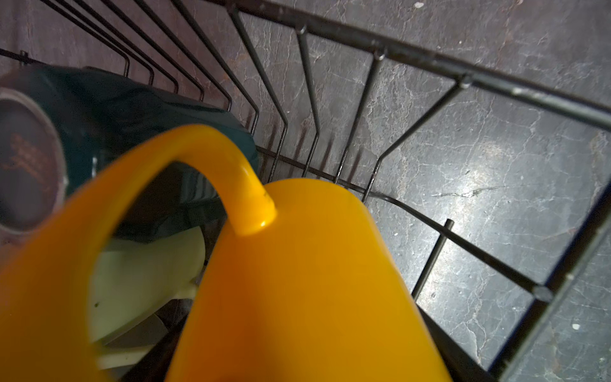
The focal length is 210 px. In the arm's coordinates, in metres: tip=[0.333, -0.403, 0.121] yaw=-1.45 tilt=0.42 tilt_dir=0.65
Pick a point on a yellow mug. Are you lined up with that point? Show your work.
Yellow mug: at (351, 325)
Going straight down, the gripper lands at: (328, 235)
Gap right in the picture ~ 0.021 m
Gap up in the picture ~ 0.024 m (as if seen from straight overhead; perspective puts the point's pixel below the landing spot)
Picture right, in the arm's axes = (cos(yaw), sin(yaw)) = (cos(-1.45), sin(-1.45)) = (0.121, -0.993)
Picture up, in the arm's axes = (-sin(yaw), cos(yaw)) = (0.993, 0.121)
Move = gap right * picture right + gap up * picture up = 0.021 * (0.121, -0.993) + 0.024 * (0.993, 0.121) = (0.026, -0.018) m
Target = tip + move = (0.333, -0.403) + (0.026, -0.018) = (0.359, -0.421) m
Length of the move = sqrt(0.026**2 + (-0.018)**2) = 0.032 m
Lined up (within 0.02 m)? 0.032 >= 0.02, so no
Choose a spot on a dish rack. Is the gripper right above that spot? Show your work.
Dish rack: at (467, 76)
Going straight down, the gripper lands at: (328, 235)
Gap right in the picture ~ 0.051 m
Gap up in the picture ~ 0.083 m
Picture right, in the arm's axes = (cos(yaw), sin(yaw)) = (cos(-1.45), sin(-1.45)) = (0.121, -0.993)
Picture up, in the arm's axes = (-sin(yaw), cos(yaw)) = (0.993, 0.121)
Move = gap right * picture right + gap up * picture up = 0.051 * (0.121, -0.993) + 0.083 * (0.993, 0.121) = (0.089, -0.041) m
Target = tip + move = (0.333, -0.403) + (0.089, -0.041) = (0.422, -0.444) m
Length of the move = sqrt(0.089**2 + (-0.041)**2) = 0.098 m
Lined up (within 0.02 m)? 0.098 >= 0.02, so no
